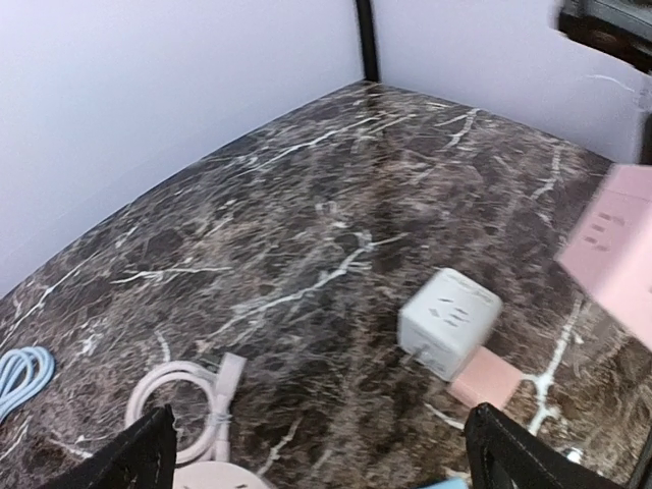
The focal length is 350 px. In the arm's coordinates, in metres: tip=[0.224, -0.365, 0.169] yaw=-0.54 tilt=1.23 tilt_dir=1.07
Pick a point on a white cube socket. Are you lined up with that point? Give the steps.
White cube socket: at (450, 321)
Going straight down, the gripper lands: below the picture
Error right in the picture ≈ 0.074 m
Error up in the picture ≈ 0.097 m
Picture right, in the arm's axes = (cos(yaw), sin(yaw)) = (cos(-0.54), sin(-0.54)) = (0.858, -0.514)
Picture up, in the arm's axes = (-sin(yaw), cos(yaw)) = (0.514, 0.858)
Move = error right × picture right + error up × picture up = 0.074 × (0.858, -0.514) + 0.097 × (0.514, 0.858) = (0.113, 0.045) m
Goal = tip + move = (0.224, -0.365) + (0.113, 0.045) = (0.337, -0.320) m
Length of the move = √(0.113² + 0.045²) = 0.122 m
Lined up (within 0.02 m)? 0.122 ≥ 0.02, so no
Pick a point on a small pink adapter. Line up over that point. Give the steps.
Small pink adapter: at (487, 379)
Going straight down, the gripper lands: below the picture
Error right in the picture ≈ 0.099 m
Error up in the picture ≈ 0.062 m
Picture right, in the arm's axes = (cos(yaw), sin(yaw)) = (cos(-0.54), sin(-0.54)) = (0.858, -0.514)
Picture up, in the arm's axes = (-sin(yaw), cos(yaw)) = (0.514, 0.858)
Move = error right × picture right + error up × picture up = 0.099 × (0.858, -0.514) + 0.062 × (0.514, 0.858) = (0.117, 0.002) m
Goal = tip + move = (0.224, -0.365) + (0.117, 0.002) = (0.341, -0.363) m
Length of the move = √(0.117² + 0.002²) = 0.117 m
Lined up already (within 0.02 m)? 0.117 ≥ 0.02, so no
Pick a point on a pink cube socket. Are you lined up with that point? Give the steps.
Pink cube socket: at (621, 250)
Going straight down, the gripper lands: below the picture
Error right in the picture ≈ 0.113 m
Error up in the picture ≈ 0.036 m
Picture right, in the arm's axes = (cos(yaw), sin(yaw)) = (cos(-0.54), sin(-0.54)) = (0.858, -0.514)
Picture up, in the arm's axes = (-sin(yaw), cos(yaw)) = (0.514, 0.858)
Move = error right × picture right + error up × picture up = 0.113 × (0.858, -0.514) + 0.036 × (0.514, 0.858) = (0.115, -0.027) m
Goal = tip + move = (0.224, -0.365) + (0.115, -0.027) = (0.339, -0.392) m
Length of the move = √(0.115² + (-0.027)²) = 0.118 m
Lined up (within 0.02 m)? 0.118 ≥ 0.02, so no
